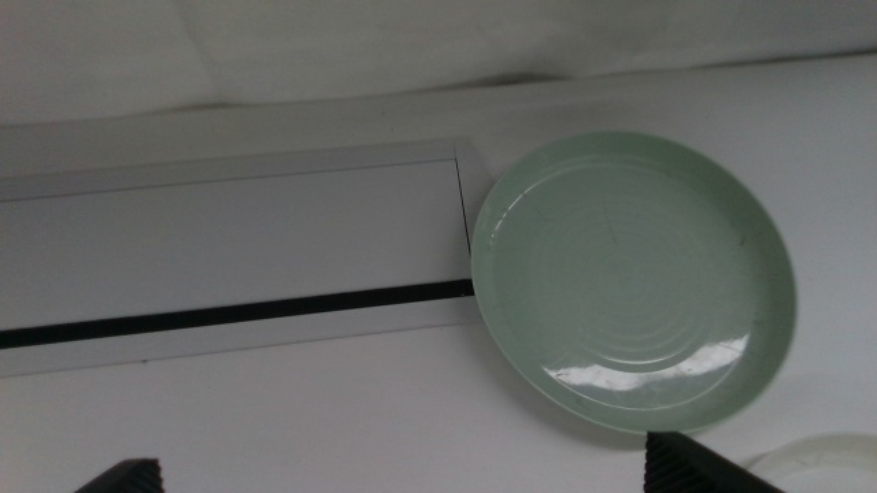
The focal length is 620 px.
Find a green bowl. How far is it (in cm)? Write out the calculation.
Pixel: (633, 280)
Edges: (509, 171), (759, 393)
Span in the image = sqrt((759 - 509)**2 + (393 - 171)**2) = 334 px
Physical span ~ 19.0 cm
Distance = focal length * physical span / span in the image = 620 * 19.0 / 334 = 35.3 cm
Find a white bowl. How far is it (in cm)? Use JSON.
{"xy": [822, 463], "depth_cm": 33.1}
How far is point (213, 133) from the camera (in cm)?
41.3
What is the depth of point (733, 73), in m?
0.433
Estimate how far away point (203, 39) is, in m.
0.362
